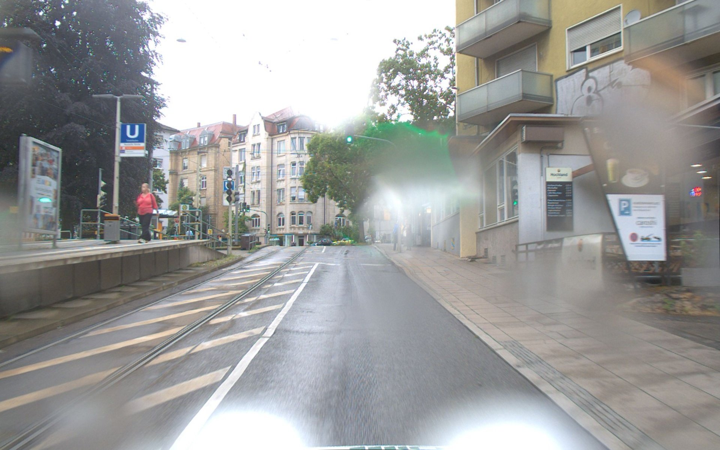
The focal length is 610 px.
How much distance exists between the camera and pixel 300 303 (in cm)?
1127

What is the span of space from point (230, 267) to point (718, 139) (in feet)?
48.4

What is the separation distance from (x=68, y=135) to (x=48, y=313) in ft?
100

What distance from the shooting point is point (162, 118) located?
149 feet

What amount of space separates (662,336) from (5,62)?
966 cm

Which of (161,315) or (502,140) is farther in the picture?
(502,140)

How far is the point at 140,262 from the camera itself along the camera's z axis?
14654mm

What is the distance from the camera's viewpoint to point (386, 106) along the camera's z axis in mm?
37585

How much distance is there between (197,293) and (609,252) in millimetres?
8291

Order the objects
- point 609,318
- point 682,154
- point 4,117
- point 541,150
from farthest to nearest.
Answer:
point 4,117 → point 541,150 → point 682,154 → point 609,318

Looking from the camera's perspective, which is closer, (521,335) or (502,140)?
(521,335)

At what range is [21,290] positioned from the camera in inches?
366

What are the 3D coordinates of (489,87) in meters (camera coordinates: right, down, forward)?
(4.76, -4.90, 23.32)

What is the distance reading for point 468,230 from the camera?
25.5 meters

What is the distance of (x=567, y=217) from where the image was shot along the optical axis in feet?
59.7

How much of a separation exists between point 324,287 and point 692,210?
1308 cm

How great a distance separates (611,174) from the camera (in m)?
10.6

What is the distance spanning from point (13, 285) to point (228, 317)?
10.6 feet

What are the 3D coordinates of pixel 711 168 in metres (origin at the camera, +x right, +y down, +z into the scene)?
(10.07, -1.46, 17.62)

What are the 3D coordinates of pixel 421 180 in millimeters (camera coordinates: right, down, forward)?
(3419, -2383, 37150)

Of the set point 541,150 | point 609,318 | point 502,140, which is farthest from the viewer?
point 502,140

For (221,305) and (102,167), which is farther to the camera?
(102,167)

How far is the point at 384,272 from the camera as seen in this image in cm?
1942
